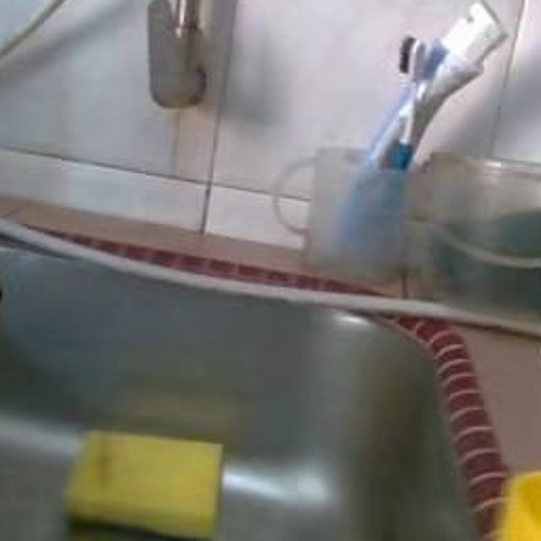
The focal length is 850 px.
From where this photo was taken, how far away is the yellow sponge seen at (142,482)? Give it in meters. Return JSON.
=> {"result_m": 0.531}
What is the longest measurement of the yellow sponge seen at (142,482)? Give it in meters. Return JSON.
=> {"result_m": 0.092}
